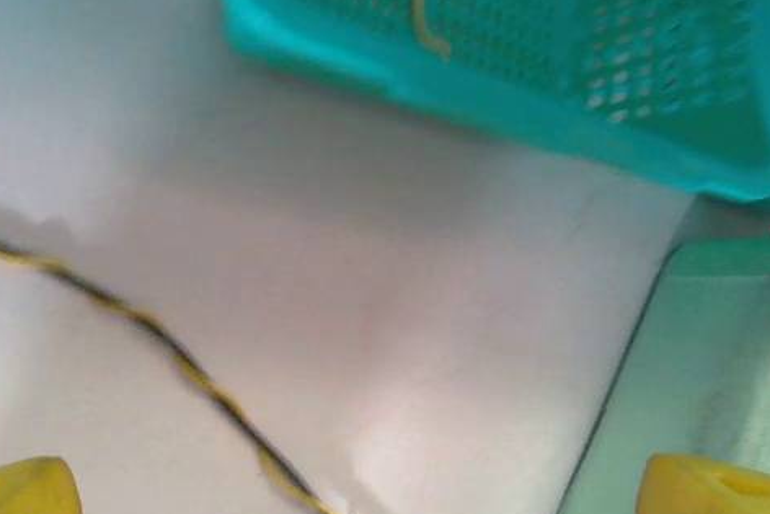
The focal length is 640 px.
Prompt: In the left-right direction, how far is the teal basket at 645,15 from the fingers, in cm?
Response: My estimate is 15.1 centimeters to the right.

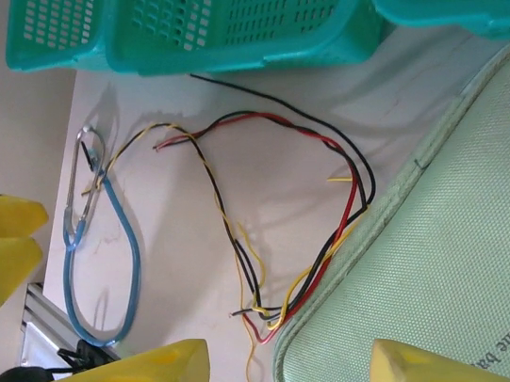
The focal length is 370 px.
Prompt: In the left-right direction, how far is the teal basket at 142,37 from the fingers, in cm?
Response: My estimate is 14.1 centimeters to the left.

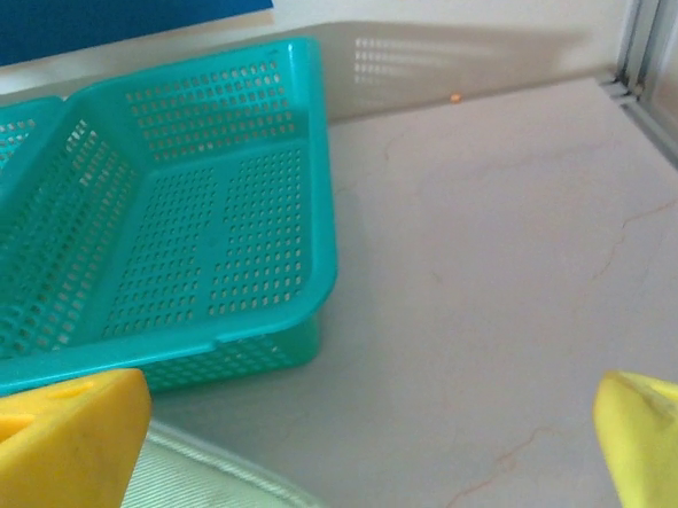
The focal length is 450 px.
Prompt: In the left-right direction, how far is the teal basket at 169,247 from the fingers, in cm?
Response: My estimate is 18.9 centimeters to the left.

